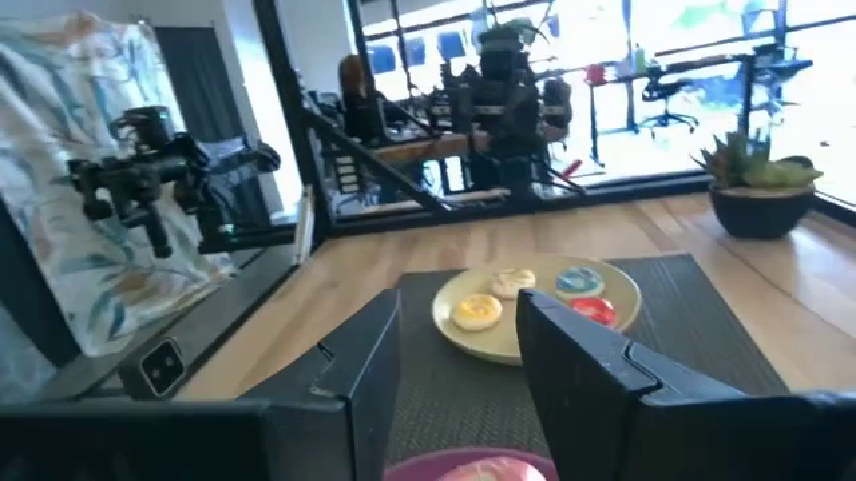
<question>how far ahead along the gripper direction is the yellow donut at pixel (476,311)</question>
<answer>29.2 centimetres.</answer>
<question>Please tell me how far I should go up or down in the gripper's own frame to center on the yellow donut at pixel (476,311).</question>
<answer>Down: 16.6 centimetres.</answer>
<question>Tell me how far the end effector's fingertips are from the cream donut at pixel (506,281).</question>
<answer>38.5 centimetres.</answer>
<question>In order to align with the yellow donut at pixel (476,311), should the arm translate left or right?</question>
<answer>Right.</answer>
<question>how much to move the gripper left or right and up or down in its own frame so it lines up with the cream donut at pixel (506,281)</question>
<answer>Right: 7.8 centimetres, down: 15.6 centimetres.</answer>
